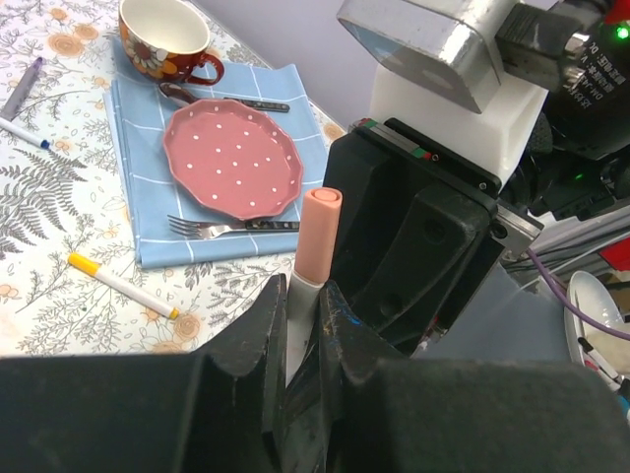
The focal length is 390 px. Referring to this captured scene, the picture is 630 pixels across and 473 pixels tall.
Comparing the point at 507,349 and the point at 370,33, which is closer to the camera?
the point at 370,33

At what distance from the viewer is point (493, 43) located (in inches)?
3.68

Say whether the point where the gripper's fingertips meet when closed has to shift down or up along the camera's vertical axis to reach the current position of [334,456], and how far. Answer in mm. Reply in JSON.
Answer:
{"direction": "down", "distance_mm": 23}

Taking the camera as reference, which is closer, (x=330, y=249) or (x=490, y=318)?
(x=330, y=249)

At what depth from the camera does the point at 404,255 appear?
0.442 ft

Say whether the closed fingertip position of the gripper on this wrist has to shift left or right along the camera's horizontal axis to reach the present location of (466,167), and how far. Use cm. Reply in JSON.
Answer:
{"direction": "right", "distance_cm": 5.6}

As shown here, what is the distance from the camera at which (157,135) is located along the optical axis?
502 millimetres

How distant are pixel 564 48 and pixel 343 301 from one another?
8.3 centimetres

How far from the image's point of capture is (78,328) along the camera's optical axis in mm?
370

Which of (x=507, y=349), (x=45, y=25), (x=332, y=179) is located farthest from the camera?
(x=507, y=349)

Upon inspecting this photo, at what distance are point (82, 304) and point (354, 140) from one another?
1.160 ft

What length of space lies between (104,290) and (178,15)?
38.4 centimetres

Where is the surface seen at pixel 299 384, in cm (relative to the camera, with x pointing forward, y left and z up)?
(15.6, 0.3, -5.8)

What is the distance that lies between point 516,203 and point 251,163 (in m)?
0.42

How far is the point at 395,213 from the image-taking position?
151 millimetres

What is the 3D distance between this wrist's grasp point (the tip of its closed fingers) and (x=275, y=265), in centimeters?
35.9

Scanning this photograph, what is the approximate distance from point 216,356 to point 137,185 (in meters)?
0.42

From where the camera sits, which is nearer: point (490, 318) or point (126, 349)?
point (126, 349)

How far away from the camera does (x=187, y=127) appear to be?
52.0 centimetres

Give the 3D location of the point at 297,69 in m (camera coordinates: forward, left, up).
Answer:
(0.702, 0.017, 0.311)

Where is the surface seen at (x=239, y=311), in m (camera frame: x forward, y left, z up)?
(0.456, 0.080, -0.084)

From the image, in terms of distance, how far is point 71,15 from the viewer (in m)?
0.53

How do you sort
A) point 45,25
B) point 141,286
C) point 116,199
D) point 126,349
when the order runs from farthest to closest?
point 45,25
point 116,199
point 141,286
point 126,349

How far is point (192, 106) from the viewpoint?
525mm

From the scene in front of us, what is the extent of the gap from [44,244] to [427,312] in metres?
0.39

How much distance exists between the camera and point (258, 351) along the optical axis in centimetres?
7.9

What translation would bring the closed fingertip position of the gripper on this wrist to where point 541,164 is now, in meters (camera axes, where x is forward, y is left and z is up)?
(0.034, -0.114, 0.054)
